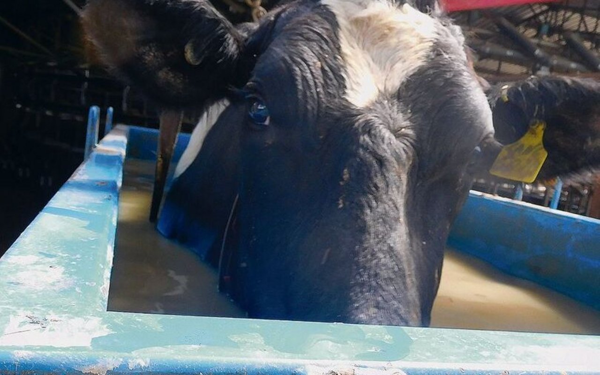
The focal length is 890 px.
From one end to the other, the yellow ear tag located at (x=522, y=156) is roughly 7.7 cm.
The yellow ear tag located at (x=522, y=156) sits 100.4 cm from the camera.
